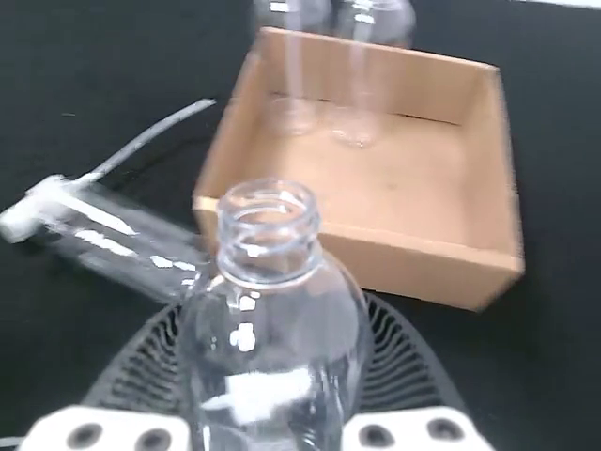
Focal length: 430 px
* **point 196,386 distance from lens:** 9.5 cm.
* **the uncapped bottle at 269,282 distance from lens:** 9.3 cm.
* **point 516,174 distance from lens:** 28.2 cm.
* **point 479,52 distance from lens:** 34.3 cm.
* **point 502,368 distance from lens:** 22.2 cm.
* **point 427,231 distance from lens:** 25.3 cm.
